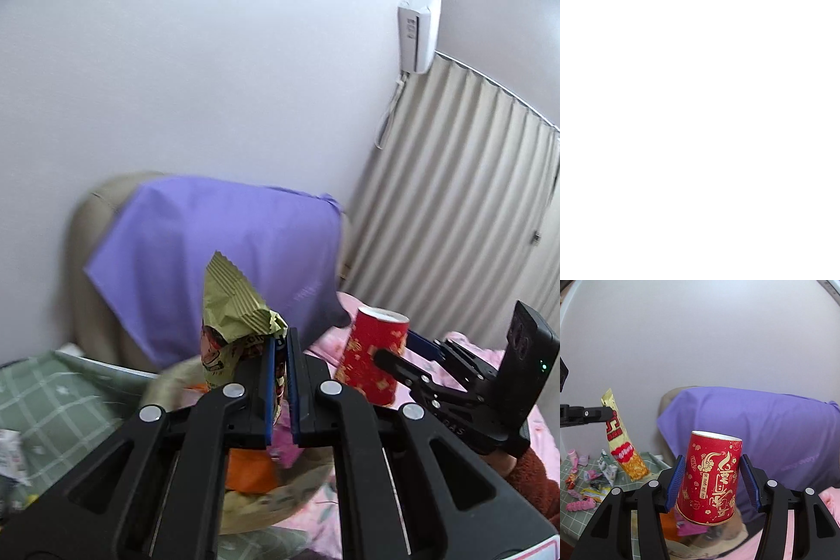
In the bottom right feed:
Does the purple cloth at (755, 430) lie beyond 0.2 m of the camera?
Yes
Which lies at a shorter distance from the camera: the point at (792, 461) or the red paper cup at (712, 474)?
Between the point at (792, 461) and the red paper cup at (712, 474), the one closer to the camera is the red paper cup at (712, 474).
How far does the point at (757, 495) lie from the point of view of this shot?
By my estimate, the point at (757, 495) is 0.063 m from the camera.
